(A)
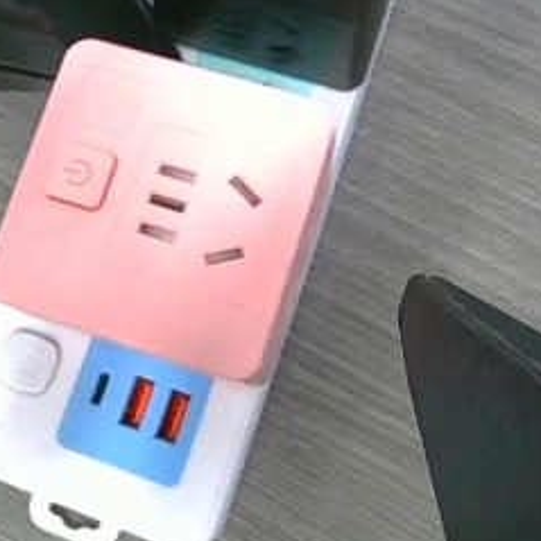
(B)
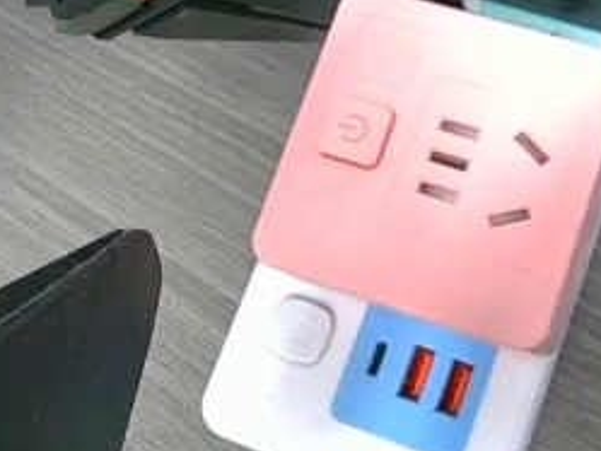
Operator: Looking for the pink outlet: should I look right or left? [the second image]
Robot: right
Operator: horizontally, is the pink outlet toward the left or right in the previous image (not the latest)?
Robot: left
